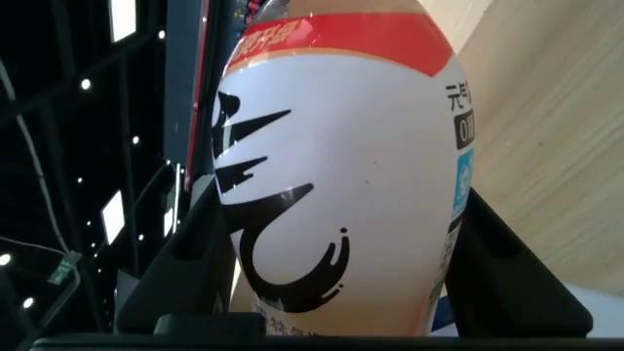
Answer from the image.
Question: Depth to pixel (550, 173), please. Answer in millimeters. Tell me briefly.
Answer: Estimated at 193 mm.

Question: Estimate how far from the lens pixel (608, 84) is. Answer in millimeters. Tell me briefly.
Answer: 174 mm or so.

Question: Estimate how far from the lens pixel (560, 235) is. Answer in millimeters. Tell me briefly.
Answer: Its depth is about 176 mm.

